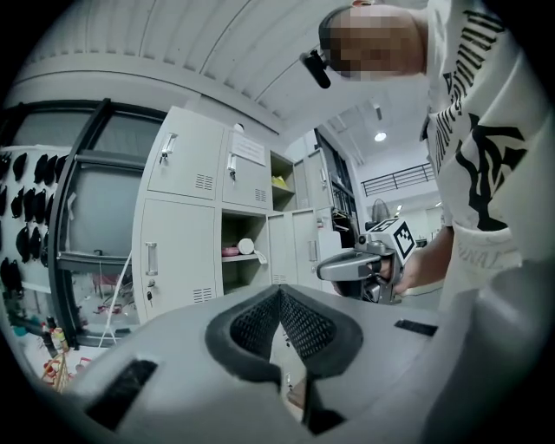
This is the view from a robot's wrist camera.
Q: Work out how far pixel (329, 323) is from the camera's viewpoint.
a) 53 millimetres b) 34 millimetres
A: a
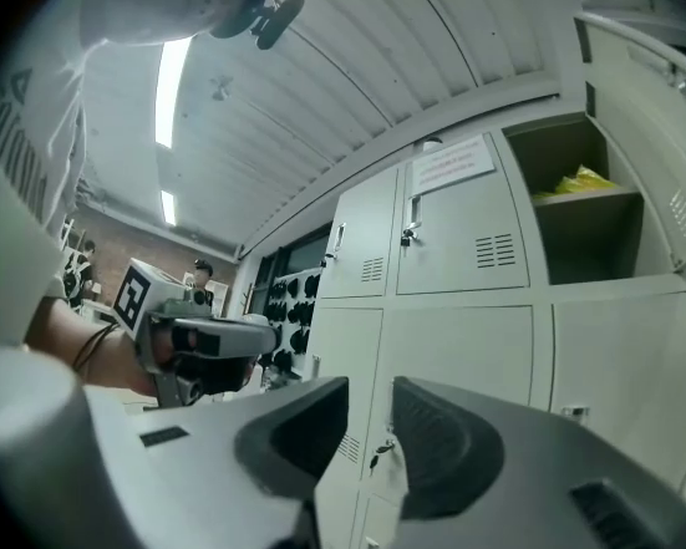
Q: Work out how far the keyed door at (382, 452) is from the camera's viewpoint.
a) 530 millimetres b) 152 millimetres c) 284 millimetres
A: c
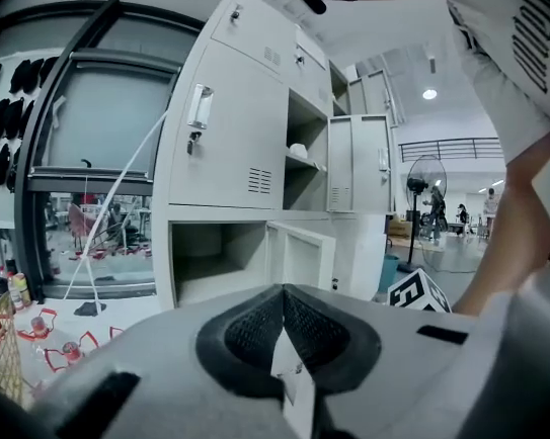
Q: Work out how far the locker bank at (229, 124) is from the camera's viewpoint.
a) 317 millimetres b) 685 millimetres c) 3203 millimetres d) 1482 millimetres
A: a
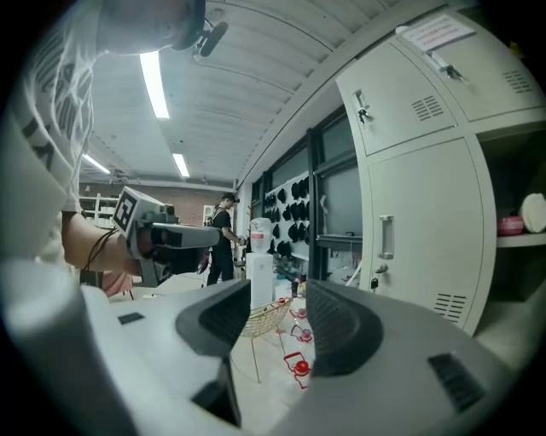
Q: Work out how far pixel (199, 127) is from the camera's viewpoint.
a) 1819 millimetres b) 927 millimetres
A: a
